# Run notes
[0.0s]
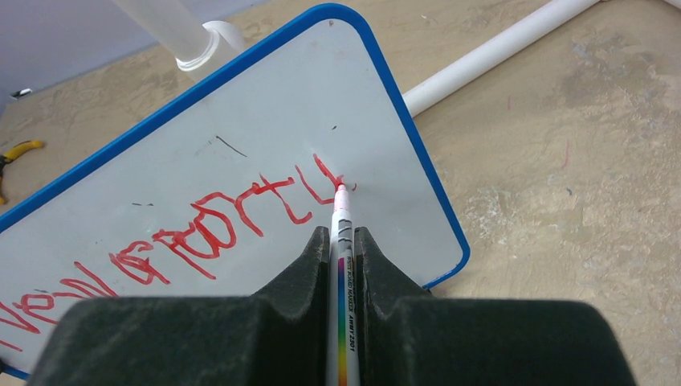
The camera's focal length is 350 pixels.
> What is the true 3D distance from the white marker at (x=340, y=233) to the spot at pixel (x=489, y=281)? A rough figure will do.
18 centimeters
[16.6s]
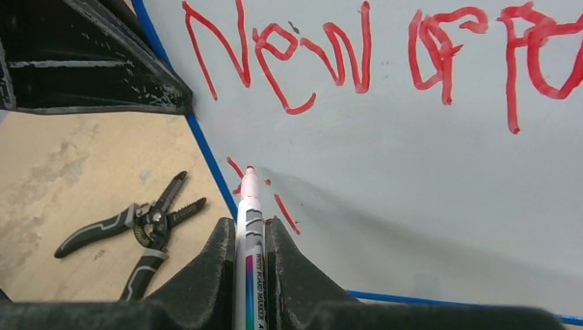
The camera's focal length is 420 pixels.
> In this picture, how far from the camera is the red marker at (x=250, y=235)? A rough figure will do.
15 centimeters
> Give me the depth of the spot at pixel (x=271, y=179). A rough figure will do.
22 centimeters
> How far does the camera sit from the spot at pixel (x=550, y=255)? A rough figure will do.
19 centimeters
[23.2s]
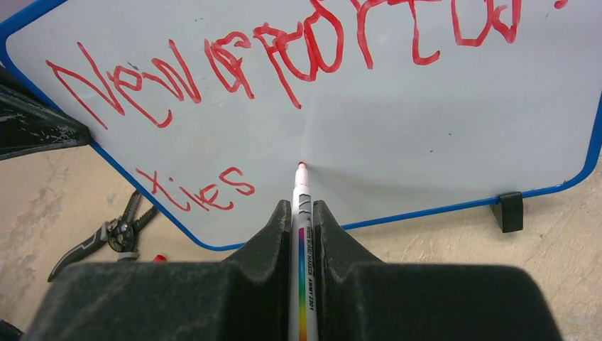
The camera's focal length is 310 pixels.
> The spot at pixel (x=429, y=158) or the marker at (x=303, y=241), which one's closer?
the marker at (x=303, y=241)
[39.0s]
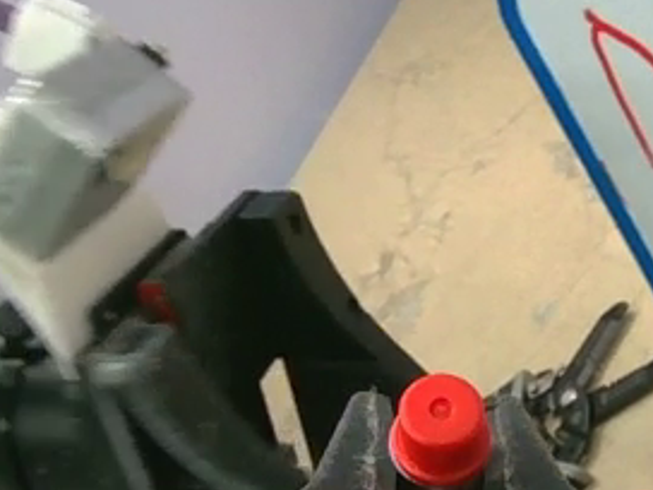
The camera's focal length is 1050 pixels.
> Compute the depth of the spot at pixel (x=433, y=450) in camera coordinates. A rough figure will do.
11 centimeters
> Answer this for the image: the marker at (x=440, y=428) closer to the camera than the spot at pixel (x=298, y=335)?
yep
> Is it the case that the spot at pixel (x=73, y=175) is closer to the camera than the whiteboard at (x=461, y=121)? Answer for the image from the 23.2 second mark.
nope
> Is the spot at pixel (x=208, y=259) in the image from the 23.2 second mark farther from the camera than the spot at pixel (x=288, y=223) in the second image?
yep
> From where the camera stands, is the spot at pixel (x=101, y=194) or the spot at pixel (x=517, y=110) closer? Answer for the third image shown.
the spot at pixel (x=517, y=110)
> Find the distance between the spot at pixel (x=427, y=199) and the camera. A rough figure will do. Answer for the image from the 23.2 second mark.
22 centimeters
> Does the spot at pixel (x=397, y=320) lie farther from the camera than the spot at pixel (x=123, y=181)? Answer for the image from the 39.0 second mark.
yep
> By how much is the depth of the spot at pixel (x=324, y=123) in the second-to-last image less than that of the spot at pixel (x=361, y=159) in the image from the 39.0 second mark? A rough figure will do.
55 centimeters
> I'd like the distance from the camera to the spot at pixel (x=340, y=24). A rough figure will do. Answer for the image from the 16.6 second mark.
16 centimeters
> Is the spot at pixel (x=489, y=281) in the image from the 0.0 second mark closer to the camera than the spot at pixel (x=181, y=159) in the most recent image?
yep
